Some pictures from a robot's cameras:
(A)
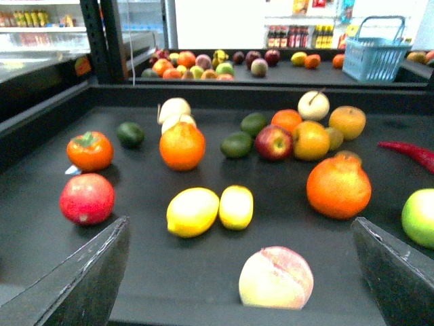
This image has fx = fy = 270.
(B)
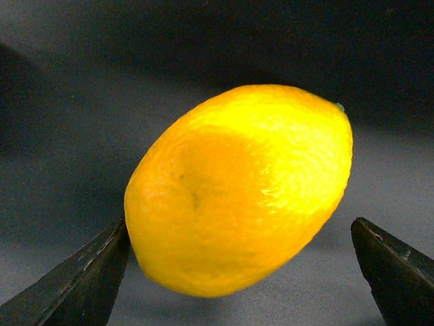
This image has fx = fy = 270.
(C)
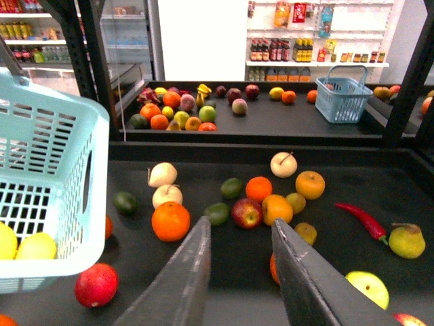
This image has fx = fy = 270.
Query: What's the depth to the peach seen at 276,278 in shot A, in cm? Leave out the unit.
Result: 28.1
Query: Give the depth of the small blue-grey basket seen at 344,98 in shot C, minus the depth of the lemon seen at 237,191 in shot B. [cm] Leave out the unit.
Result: 119.7
